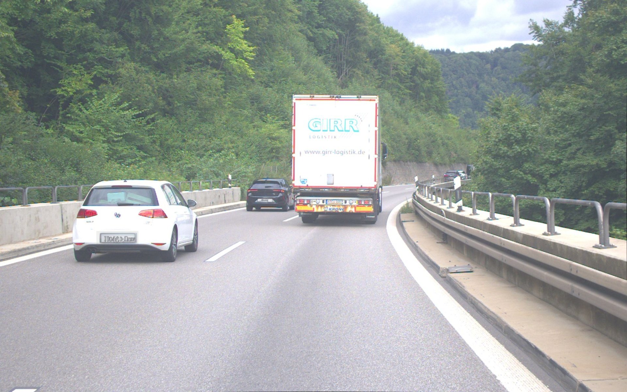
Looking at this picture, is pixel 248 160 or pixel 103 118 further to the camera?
pixel 248 160

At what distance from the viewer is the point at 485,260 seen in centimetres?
1777

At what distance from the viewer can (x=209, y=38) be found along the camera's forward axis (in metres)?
79.9

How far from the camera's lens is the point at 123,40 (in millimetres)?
68550

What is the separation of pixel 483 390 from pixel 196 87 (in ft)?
206

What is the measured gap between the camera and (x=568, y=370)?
26.8 feet

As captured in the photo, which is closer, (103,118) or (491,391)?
(491,391)

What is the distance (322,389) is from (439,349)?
7.03 feet

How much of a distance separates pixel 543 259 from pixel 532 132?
1792 inches

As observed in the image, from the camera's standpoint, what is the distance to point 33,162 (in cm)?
4098

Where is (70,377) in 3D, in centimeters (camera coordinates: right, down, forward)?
(-181, 138, 839)

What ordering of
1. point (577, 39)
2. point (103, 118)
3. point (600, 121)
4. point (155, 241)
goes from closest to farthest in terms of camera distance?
1. point (155, 241)
2. point (600, 121)
3. point (103, 118)
4. point (577, 39)

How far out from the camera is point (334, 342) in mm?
10405

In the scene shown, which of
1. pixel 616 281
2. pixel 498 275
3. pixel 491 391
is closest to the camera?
pixel 491 391

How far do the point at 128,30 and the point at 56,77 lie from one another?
439 inches

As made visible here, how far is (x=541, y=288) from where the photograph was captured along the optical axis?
12675mm

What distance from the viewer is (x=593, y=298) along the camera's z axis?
941 cm

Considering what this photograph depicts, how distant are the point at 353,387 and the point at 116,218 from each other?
34.5ft

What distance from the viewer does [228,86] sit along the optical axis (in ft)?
257

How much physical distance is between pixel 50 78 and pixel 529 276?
200 ft

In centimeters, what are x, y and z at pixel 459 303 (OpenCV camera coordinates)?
(179, 134, 1354)

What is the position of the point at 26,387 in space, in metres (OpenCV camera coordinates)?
(-2.04, 1.40, 8.03)

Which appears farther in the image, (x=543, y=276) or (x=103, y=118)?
(x=103, y=118)
